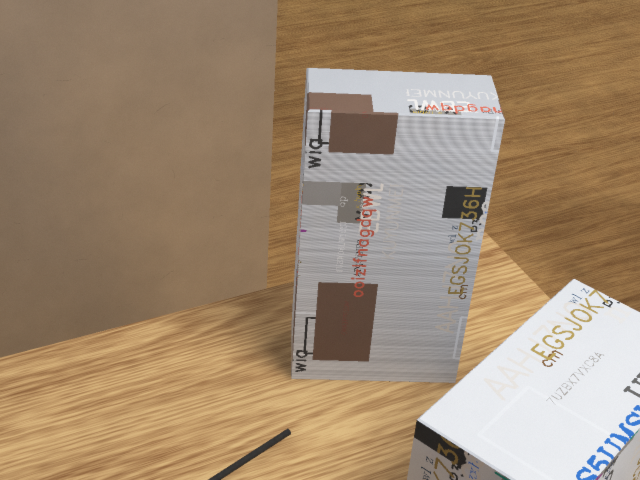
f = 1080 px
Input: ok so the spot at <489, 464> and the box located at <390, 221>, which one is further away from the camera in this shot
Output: box located at <390, 221>
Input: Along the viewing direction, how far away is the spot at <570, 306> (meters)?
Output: 0.508
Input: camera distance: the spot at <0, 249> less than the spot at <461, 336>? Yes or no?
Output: no
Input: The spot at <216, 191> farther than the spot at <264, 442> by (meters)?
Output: 0.493
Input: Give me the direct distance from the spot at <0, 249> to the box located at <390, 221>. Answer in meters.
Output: 0.548
